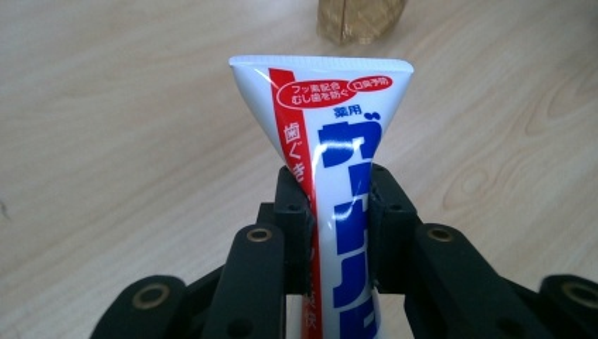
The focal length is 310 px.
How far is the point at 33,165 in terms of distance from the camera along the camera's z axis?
0.684ft

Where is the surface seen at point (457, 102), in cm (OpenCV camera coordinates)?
(12.8, -5.4, 24.5)

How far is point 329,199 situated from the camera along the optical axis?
0.086 metres

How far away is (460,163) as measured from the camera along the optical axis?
22.4 centimetres

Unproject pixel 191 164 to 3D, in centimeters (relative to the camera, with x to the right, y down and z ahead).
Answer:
(-7.6, -0.4, 21.4)

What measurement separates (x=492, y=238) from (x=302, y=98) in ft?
0.612

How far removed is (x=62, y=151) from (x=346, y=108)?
0.220 meters

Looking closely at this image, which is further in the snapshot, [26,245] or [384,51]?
[384,51]

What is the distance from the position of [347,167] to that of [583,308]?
0.182 feet

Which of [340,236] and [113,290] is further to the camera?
[113,290]

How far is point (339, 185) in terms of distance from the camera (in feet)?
0.284

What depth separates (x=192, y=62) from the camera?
24.8 cm

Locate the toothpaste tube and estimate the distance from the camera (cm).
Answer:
[339,141], 8.6 cm

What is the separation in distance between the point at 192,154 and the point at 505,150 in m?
0.233

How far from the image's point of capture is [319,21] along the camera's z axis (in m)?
0.267

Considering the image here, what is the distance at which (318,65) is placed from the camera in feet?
0.289

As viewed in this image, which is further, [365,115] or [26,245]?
[26,245]

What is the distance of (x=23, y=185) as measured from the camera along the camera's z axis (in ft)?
0.666
